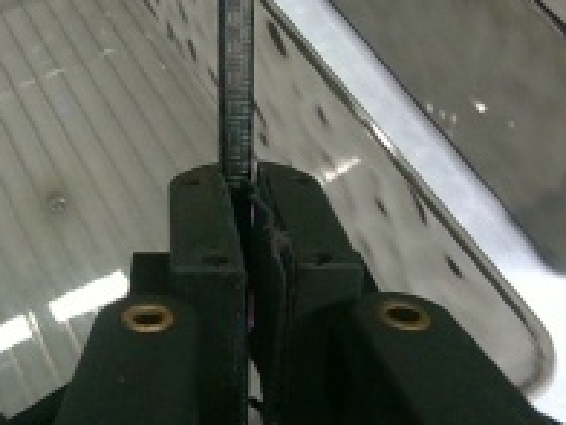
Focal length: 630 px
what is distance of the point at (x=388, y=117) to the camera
26.7 cm from the camera.

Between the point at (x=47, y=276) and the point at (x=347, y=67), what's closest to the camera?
the point at (x=47, y=276)

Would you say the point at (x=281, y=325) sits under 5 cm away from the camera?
nope

